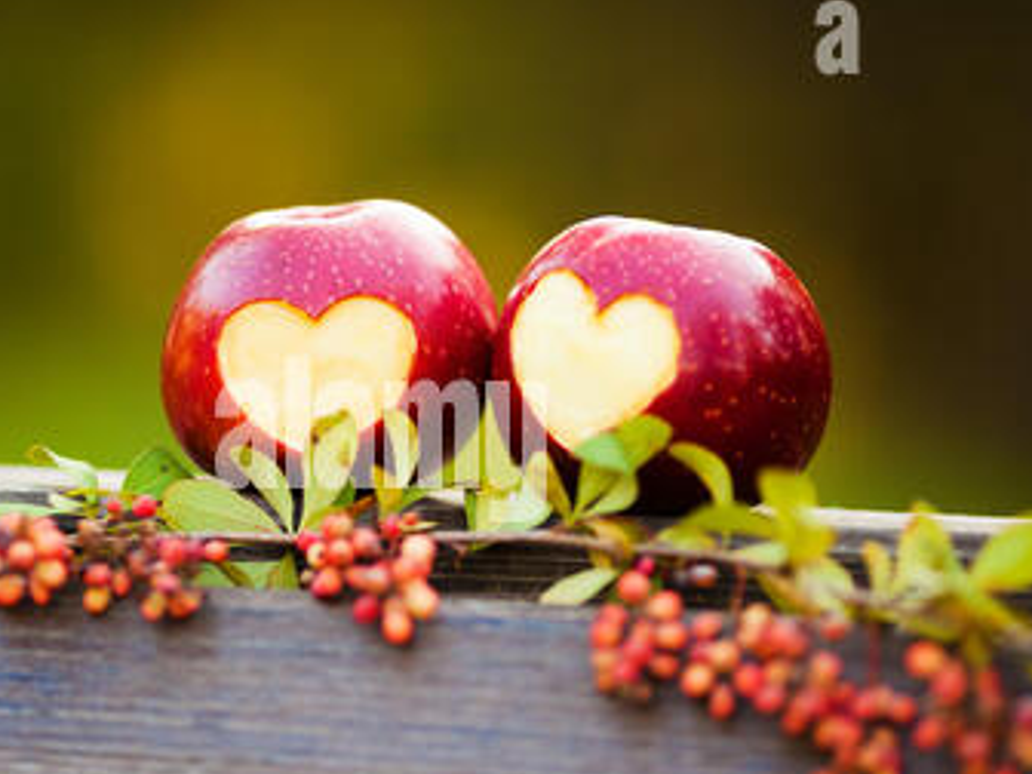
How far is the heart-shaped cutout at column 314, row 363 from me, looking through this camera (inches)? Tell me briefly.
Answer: I'd say 14.9 inches.
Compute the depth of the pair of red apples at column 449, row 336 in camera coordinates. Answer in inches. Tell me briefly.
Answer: The camera is 15.2 inches from the pair of red apples at column 449, row 336.
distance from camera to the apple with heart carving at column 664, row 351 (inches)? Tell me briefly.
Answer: Somewhere near 14.2 inches.
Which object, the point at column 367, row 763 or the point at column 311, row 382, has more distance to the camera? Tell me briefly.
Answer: That would be the point at column 311, row 382.
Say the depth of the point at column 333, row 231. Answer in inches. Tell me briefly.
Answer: Looks like 15.4 inches.
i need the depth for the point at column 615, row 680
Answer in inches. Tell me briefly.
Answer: I'd say 11.6 inches.
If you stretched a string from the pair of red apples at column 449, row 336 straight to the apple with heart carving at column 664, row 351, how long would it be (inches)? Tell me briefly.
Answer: 2.1 inches or so.
